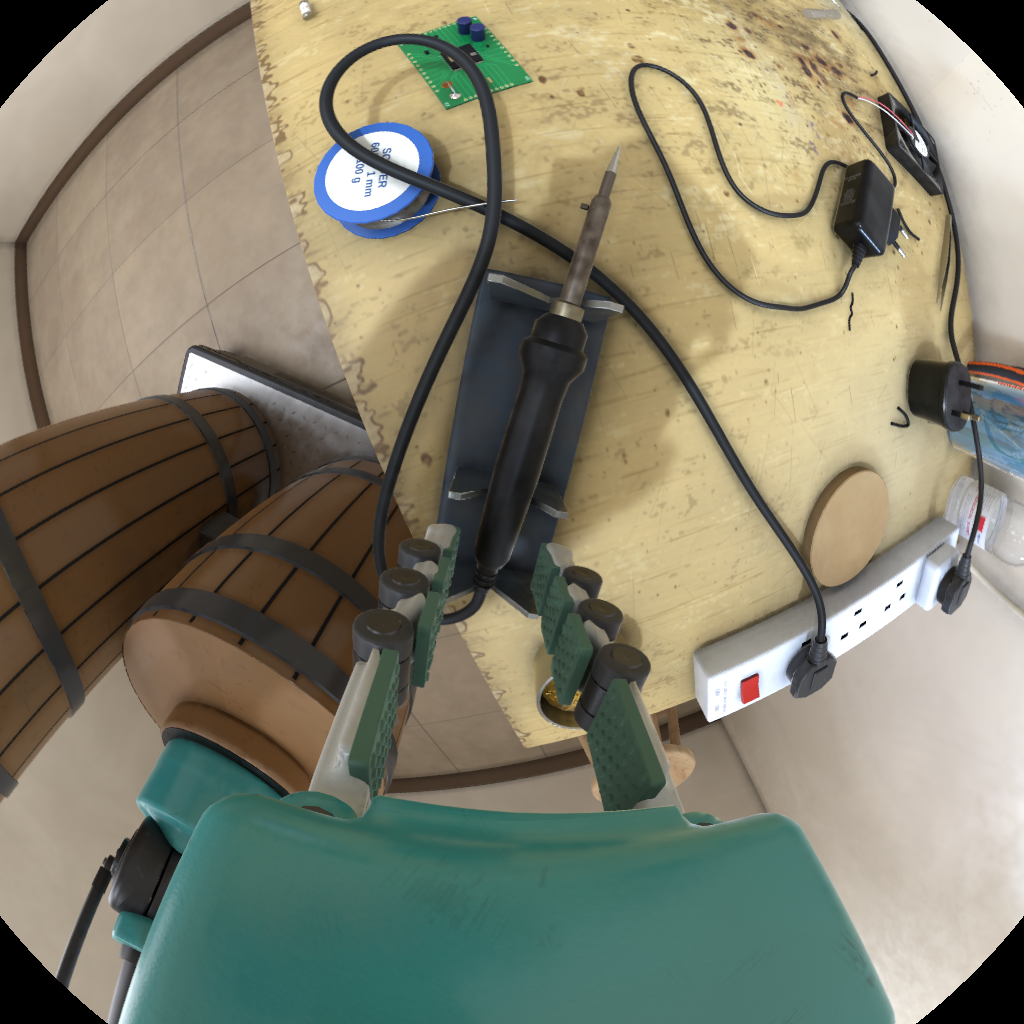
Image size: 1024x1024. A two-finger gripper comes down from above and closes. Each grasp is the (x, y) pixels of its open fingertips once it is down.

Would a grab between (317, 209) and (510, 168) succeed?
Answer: Yes

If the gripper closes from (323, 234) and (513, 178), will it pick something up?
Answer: Yes

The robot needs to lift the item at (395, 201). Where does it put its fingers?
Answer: [[433, 296], [522, 285]]

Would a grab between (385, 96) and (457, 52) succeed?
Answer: No

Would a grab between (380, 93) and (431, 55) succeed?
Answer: No

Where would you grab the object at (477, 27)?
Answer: [[448, 45], [492, 24]]

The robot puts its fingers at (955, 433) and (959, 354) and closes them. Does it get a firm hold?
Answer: Yes

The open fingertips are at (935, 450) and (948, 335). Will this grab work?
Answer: Yes

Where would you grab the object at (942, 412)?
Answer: [[942, 442], [950, 346]]

